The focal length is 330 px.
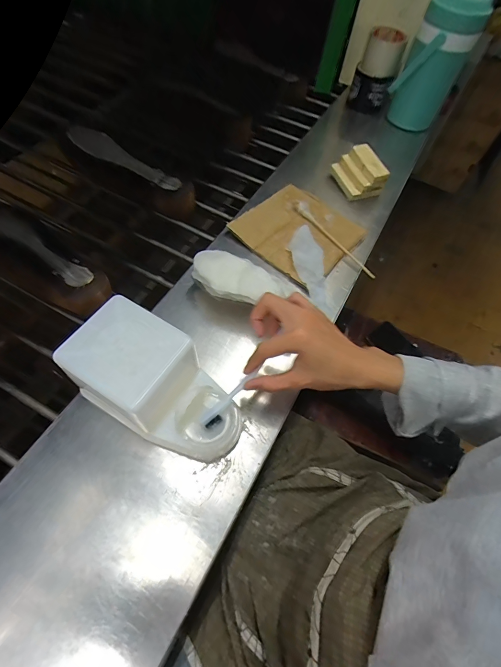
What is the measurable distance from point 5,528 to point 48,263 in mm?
337

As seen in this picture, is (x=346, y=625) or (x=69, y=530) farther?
(x=69, y=530)

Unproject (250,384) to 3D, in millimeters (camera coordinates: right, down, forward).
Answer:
(0, 56, 362)

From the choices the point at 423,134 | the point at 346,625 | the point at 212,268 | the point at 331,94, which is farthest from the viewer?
the point at 331,94

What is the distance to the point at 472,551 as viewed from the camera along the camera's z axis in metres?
0.215

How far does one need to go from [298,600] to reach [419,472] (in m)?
0.375

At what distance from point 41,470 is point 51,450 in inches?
0.81

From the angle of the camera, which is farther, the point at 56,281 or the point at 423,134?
the point at 423,134

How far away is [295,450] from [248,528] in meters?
0.122

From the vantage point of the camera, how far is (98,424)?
38.7cm

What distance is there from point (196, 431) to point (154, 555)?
0.413 ft

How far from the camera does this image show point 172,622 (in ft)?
1.017

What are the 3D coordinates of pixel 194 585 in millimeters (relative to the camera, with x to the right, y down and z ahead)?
(-55, 247, 326)

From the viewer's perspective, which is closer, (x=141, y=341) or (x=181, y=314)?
(x=141, y=341)

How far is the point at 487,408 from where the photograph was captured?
0.324 m

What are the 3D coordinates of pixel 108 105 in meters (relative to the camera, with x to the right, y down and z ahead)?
(-0.348, -0.560, 0.819)

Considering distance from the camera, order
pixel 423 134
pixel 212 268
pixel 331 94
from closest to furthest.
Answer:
pixel 212 268 < pixel 423 134 < pixel 331 94

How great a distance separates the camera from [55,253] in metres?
0.495

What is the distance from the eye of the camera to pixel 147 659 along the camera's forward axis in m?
0.298

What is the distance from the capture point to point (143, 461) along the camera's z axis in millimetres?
376

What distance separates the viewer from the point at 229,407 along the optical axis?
378 millimetres

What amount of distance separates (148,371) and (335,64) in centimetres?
90.6

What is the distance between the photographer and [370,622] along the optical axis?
29.2cm
